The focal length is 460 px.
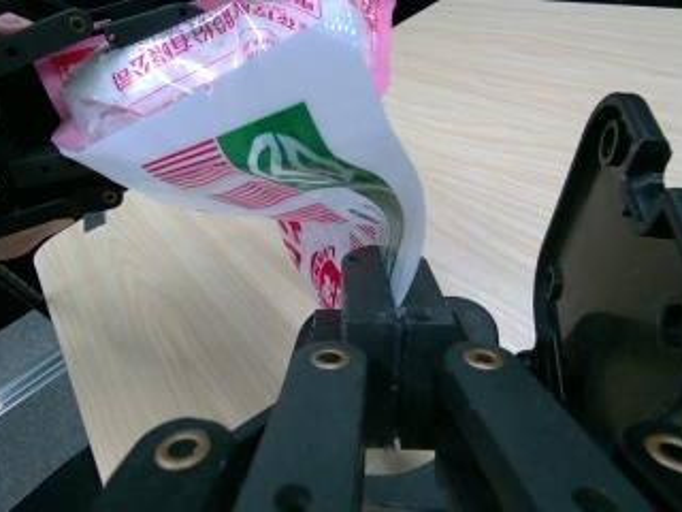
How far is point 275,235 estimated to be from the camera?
14.22 inches

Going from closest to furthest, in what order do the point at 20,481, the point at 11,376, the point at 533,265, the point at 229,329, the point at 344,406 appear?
1. the point at 344,406
2. the point at 533,265
3. the point at 229,329
4. the point at 20,481
5. the point at 11,376

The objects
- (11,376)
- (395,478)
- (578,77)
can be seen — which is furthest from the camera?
(11,376)

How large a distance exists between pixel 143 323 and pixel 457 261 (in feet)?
0.74

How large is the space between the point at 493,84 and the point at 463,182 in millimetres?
142

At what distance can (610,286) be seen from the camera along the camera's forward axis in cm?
9.8

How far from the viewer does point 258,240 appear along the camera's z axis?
364 mm

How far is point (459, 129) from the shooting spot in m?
0.39

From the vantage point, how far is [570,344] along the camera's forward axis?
0.329ft

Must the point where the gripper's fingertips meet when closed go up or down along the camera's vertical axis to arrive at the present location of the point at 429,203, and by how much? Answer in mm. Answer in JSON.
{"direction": "up", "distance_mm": 44}

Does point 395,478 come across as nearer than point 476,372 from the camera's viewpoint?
No

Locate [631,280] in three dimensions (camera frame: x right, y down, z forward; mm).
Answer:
(55, 5, 87)

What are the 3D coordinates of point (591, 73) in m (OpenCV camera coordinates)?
(0.214, -0.156, 0.393)

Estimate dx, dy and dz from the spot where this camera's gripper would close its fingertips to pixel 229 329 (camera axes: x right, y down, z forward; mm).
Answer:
(-83, 42, 195)

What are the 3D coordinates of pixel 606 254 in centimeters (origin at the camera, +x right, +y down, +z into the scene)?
(5.8, 0.0, 10.2)

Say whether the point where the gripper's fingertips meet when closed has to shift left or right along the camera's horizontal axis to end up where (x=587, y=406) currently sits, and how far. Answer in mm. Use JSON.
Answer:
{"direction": "right", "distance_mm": 37}

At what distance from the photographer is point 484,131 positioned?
377mm

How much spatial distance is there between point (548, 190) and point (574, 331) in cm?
22.5

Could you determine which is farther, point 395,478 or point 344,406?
point 395,478

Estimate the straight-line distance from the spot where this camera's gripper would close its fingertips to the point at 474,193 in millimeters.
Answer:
239

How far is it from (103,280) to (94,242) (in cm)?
6.7

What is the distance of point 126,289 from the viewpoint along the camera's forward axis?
0.37 meters

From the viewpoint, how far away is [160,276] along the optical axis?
368 mm

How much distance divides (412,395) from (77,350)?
1.070 ft

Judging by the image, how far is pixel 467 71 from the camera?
1.493 ft

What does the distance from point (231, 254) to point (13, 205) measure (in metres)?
0.20

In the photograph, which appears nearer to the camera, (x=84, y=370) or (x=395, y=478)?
(x=395, y=478)
